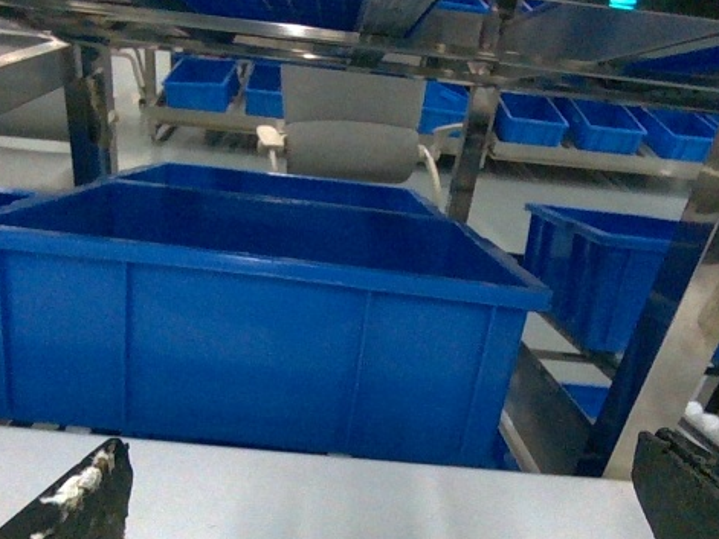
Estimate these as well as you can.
1. Is the separation between the blue bin at pixel column 283, row 324 and the tool tip below 60 centimeters? Reply YES or NO.
YES
